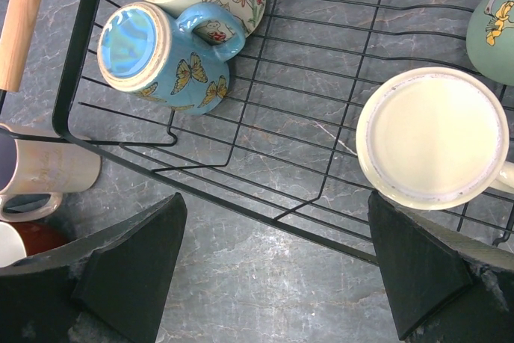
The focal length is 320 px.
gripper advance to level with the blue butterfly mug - 6.4in
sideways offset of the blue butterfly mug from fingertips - left 4.0in
